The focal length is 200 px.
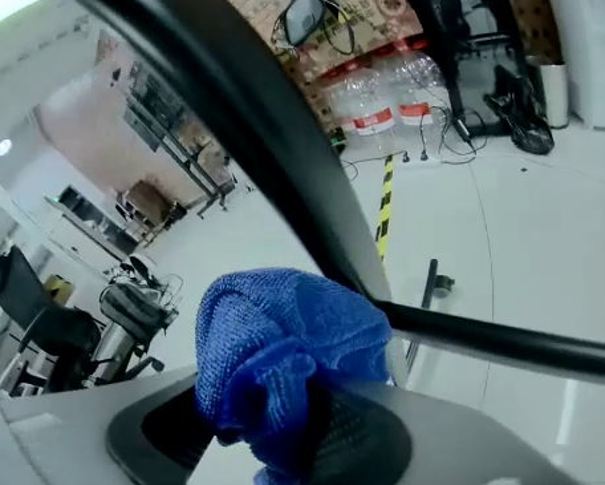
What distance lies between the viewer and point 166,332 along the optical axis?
93.5 cm

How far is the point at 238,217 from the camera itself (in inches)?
59.51

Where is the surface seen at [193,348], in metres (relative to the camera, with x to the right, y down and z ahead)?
(-0.494, 0.491, 0.744)

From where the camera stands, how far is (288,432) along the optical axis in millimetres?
61

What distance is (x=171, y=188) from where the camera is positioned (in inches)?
105.68

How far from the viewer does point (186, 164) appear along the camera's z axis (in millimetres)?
1791

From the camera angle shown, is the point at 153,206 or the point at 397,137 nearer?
the point at 397,137

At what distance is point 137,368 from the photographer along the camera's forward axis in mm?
656

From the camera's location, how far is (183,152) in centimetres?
163.2

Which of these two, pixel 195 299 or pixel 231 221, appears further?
pixel 231 221

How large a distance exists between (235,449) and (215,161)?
2389 mm

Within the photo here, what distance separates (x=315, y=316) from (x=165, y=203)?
378.1 cm

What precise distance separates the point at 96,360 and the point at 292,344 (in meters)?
1.250

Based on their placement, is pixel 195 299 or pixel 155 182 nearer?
pixel 195 299

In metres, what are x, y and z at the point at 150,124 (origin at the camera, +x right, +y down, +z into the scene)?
(-1.433, -1.244, 1.491)

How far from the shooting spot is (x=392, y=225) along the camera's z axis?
0.707 meters

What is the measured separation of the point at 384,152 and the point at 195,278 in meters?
1.369

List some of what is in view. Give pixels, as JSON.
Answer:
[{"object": "cloth", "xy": [283, 340]}]
